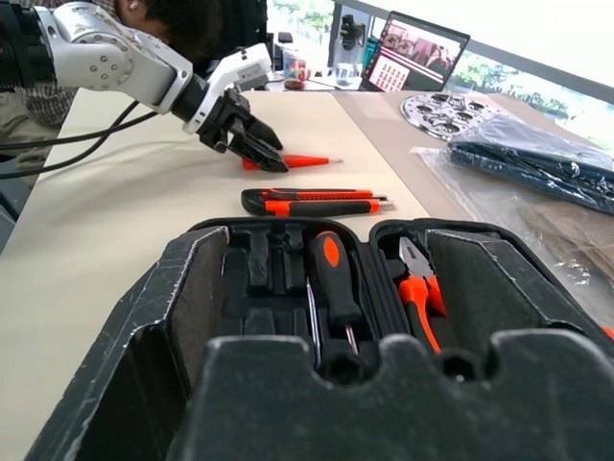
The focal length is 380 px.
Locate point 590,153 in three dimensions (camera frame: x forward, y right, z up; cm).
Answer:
(46.7, 35.6, 9.2)

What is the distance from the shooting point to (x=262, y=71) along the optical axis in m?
0.383

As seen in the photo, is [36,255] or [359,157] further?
[359,157]

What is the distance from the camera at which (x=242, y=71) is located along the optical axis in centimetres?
37.4

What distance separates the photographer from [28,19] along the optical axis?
28.4cm

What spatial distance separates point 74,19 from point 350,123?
382 millimetres

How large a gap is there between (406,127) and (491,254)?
1.829 ft

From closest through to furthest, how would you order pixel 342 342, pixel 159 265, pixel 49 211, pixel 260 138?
pixel 159 265, pixel 342 342, pixel 49 211, pixel 260 138

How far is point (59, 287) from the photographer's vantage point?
0.933 ft

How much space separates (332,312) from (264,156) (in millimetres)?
220

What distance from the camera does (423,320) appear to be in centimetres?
25.2

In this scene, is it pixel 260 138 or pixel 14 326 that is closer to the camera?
pixel 14 326

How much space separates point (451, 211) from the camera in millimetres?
415

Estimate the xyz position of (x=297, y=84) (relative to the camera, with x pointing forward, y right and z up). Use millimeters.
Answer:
(1191, -17, 450)

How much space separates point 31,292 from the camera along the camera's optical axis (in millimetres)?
278

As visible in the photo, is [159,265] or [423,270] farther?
[423,270]

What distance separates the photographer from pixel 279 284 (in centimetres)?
28.4

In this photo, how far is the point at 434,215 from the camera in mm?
407

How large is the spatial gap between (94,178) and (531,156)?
1.593 ft

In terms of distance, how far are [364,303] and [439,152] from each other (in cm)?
31.7

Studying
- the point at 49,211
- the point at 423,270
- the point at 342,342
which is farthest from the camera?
the point at 49,211

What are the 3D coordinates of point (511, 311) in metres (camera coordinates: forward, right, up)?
(0.065, 0.036, -0.015)

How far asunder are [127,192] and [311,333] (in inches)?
9.97
